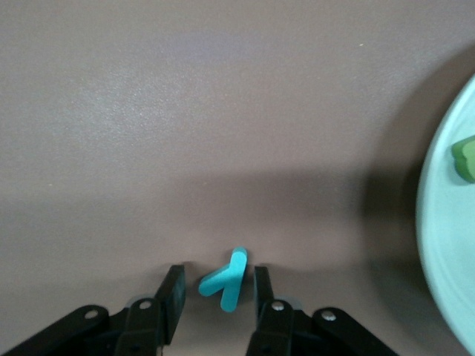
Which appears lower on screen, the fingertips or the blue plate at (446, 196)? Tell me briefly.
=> The fingertips are lower in the picture.
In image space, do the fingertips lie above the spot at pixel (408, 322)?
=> Yes.
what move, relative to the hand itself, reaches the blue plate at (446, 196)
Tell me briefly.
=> 11.7 cm right, 5.2 cm up and 1.3 cm back, gripper frame.
